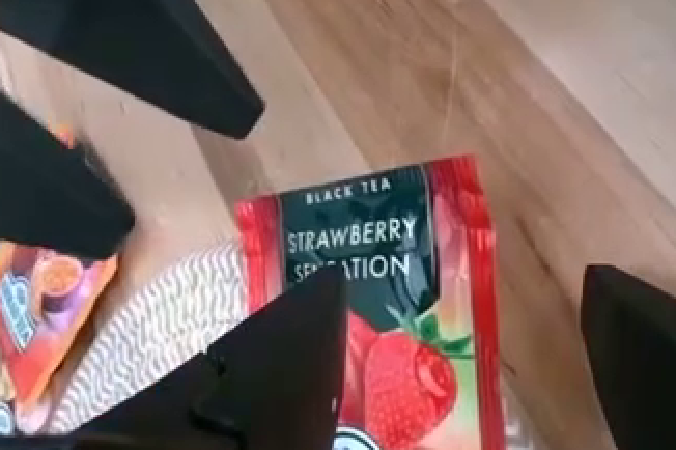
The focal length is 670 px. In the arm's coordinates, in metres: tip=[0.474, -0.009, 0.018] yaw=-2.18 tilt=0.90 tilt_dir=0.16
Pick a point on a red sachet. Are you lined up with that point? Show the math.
Red sachet: at (397, 345)
Going straight down, the gripper lands at: (499, 288)
Error right in the image ≈ -0.019 m
Error up in the image ≈ -0.010 m
Image right, in the arm's axes = (cos(yaw), sin(yaw)) = (cos(-2.18), sin(-2.18)) = (-0.572, -0.820)
Image up, in the arm's axes = (-sin(yaw), cos(yaw)) = (0.820, -0.572)
Move = error right · image right + error up · image up = -0.019 · (-0.572, -0.820) + (-0.010) · (0.820, -0.572) = (0.003, 0.021) m
Goal = tip + move = (0.474, -0.009) + (0.003, 0.021) = (0.477, 0.012) m
Length of the move = √(0.003² + 0.021²) = 0.021 m
Lined up (within 0.02 m)? 0.021 ≥ 0.02, so no
